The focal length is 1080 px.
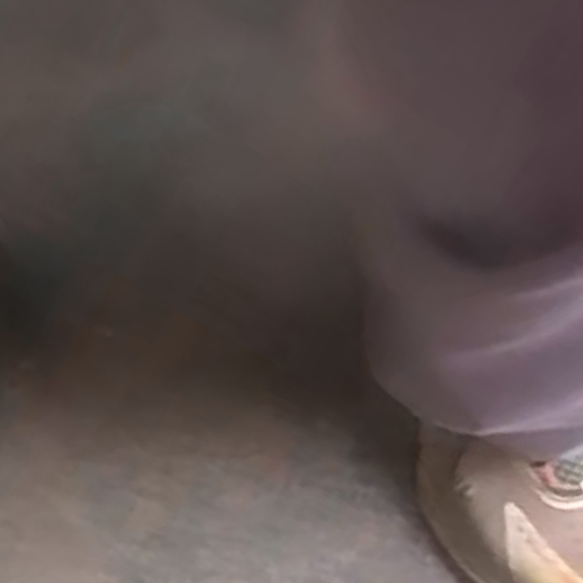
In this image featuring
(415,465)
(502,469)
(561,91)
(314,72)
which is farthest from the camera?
(314,72)

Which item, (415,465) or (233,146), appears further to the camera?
(233,146)

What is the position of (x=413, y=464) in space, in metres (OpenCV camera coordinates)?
(0.065, 0.092, 0.571)

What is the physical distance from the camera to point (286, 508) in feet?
1.88

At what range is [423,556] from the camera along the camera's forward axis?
0.56 meters

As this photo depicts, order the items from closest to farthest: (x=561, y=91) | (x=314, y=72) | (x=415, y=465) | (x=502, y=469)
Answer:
(x=561, y=91)
(x=502, y=469)
(x=415, y=465)
(x=314, y=72)

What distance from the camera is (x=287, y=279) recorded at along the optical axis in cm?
62.1

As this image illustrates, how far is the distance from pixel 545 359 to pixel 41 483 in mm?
362

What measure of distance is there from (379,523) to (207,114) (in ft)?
0.87

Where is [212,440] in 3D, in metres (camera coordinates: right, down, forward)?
(-0.043, 0.082, 0.592)

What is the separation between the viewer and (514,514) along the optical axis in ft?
1.69

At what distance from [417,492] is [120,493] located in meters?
0.16

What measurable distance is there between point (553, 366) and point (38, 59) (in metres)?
0.45

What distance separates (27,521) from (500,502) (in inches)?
9.99

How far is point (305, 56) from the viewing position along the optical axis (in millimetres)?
655

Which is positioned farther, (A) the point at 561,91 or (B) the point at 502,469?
(B) the point at 502,469

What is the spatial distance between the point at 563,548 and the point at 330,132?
274mm

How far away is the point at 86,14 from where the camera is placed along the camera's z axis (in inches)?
26.76

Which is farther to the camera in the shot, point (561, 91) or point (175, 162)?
point (175, 162)

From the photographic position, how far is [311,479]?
22.70 inches

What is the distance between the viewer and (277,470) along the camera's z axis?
0.58 meters

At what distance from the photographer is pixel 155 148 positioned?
0.66 metres

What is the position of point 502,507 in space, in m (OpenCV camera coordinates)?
(0.103, 0.106, 0.517)
